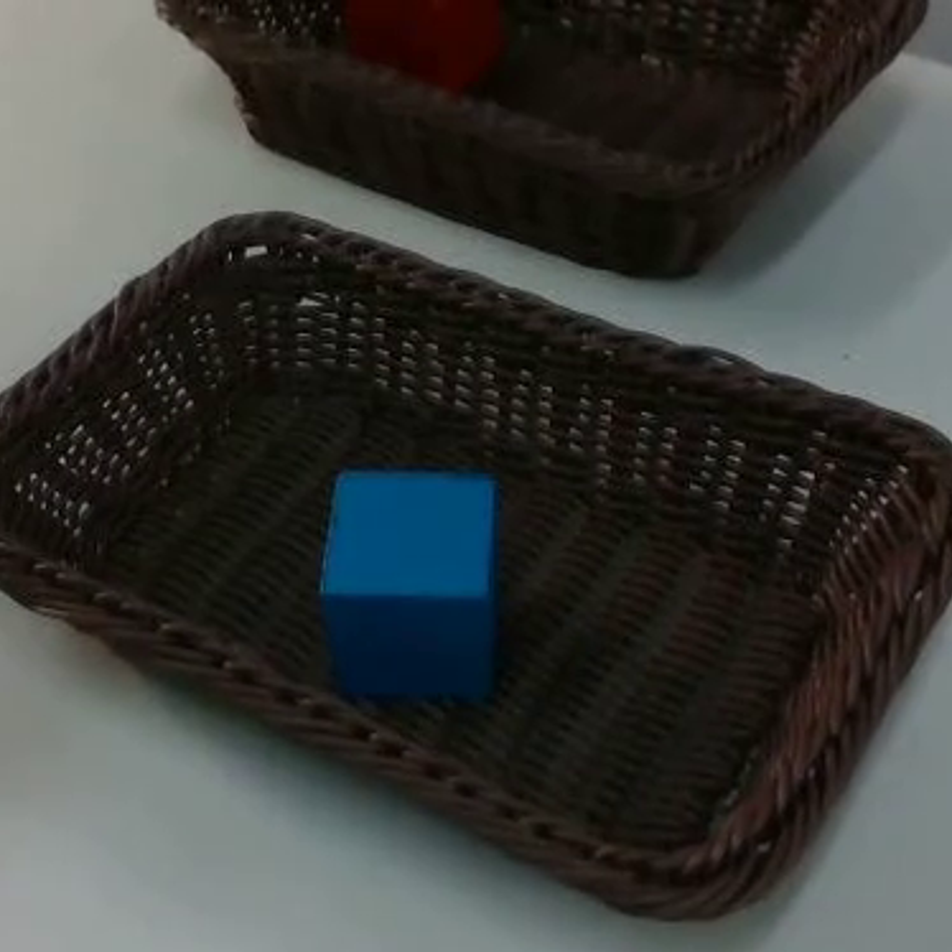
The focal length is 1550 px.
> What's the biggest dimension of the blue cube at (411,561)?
2.8 in
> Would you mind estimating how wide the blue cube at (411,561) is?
1.9 in
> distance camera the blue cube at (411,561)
17.8 in
